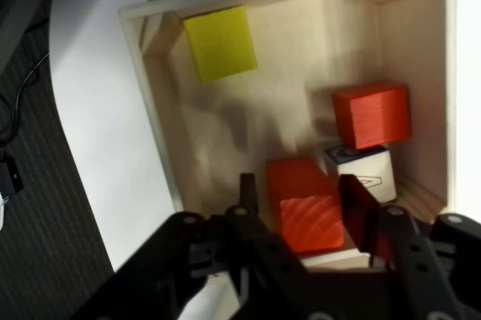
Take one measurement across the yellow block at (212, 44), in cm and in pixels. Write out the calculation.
True span ≈ 3.0 cm
Endpoints: (190, 50), (250, 35)
Span in pixels = √((250 − 190)² + (50 − 35)²) = 62 px
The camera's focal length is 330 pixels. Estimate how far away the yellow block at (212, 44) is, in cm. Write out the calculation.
Distance = focal length × true span ÷ span in pixels = 330 × 3.0 ÷ 62 = 16.0 cm
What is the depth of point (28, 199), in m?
1.07
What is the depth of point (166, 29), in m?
0.15
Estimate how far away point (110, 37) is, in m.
0.19
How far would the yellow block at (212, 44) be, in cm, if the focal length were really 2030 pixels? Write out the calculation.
Distance = focal length × true span ÷ span in pixels = 2030 × 3.0 ÷ 62 = 98.2 cm
